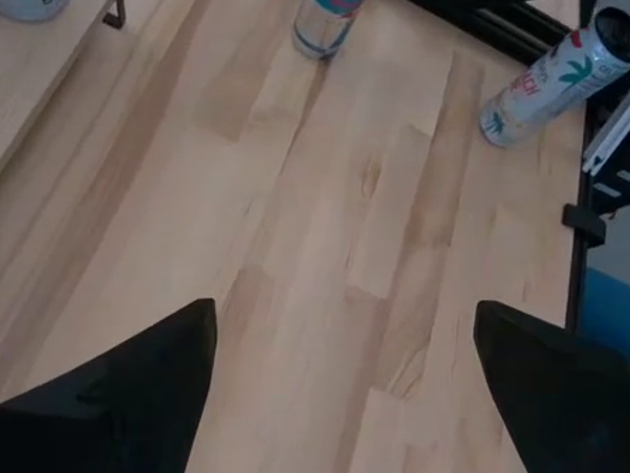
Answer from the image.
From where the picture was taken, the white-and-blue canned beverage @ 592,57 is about 38 cm away.
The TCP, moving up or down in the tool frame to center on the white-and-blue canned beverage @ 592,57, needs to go 7 cm up.
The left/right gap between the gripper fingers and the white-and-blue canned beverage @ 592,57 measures 22 cm right.
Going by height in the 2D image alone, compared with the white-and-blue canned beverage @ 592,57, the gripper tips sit lower.
